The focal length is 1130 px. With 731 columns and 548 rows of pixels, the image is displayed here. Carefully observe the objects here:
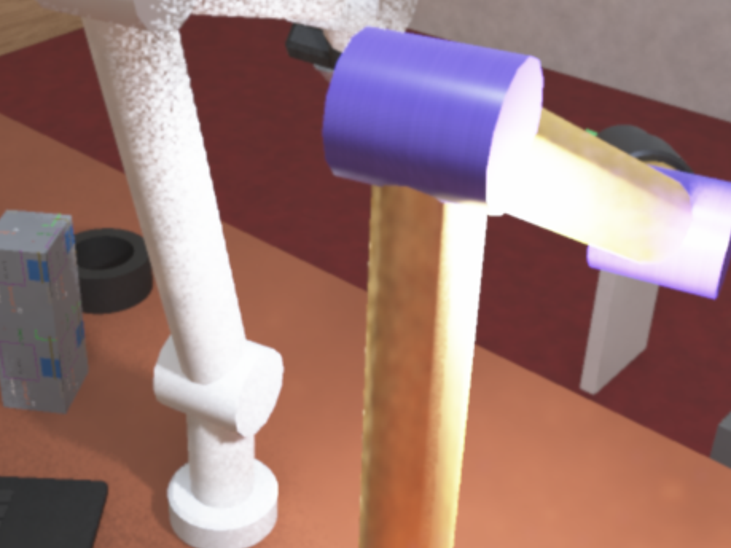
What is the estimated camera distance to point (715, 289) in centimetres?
74.0

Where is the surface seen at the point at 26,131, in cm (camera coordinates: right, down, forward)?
(-51.2, -21.5, 167.1)

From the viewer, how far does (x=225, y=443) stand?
93.8 centimetres

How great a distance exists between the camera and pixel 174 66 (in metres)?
0.699

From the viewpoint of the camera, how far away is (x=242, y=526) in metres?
0.967

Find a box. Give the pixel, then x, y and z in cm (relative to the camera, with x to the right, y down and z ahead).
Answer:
[35,309], at (-31.4, 3.4, 105.9)

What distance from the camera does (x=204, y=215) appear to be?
0.786 meters

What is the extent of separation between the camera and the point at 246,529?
97.1cm

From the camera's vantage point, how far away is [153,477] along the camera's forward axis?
1.056m

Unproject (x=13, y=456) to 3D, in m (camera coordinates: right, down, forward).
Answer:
(-0.338, 0.176, 1.070)

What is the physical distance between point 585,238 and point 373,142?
0.652ft

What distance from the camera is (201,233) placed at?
0.790 meters
